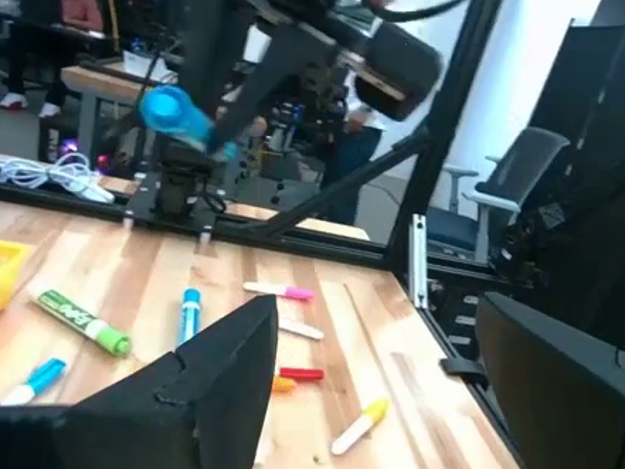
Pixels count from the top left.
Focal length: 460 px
If you stretched a string from the surface at [80, 47] straight to the surface at [508, 74], how long would it be, in metres?
3.57

Which one is more distant from the lens: the surface at [508, 74] or the surface at [445, 459]?
surface at [508, 74]

The surface at [557, 163]: how much farther than the surface at [250, 452], in metres?
1.86

How far off is the surface at [80, 47] from whoever took this picture, in metres?
3.86

So how far away from us is the surface at [449, 118] in this picture, in metres?
0.67

Along the viewing direction, how far away is the surface at [598, 228], in metres?
2.25

